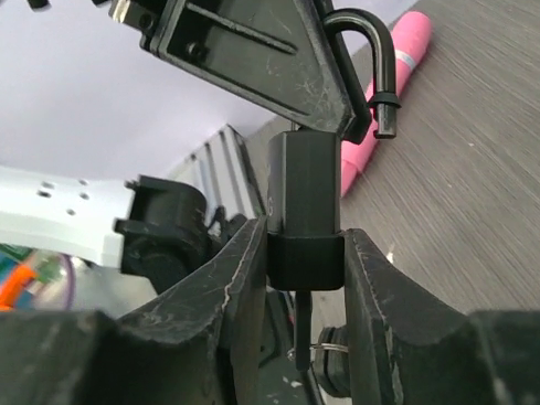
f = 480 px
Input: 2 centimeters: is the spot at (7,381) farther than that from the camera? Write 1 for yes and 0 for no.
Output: 1
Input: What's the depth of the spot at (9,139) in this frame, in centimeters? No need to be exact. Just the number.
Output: 70
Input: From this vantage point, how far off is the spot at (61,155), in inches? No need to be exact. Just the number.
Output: 29
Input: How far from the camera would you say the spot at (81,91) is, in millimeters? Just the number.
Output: 677
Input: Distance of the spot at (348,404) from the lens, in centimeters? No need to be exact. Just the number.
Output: 36
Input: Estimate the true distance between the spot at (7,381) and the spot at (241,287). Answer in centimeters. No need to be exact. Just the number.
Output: 6
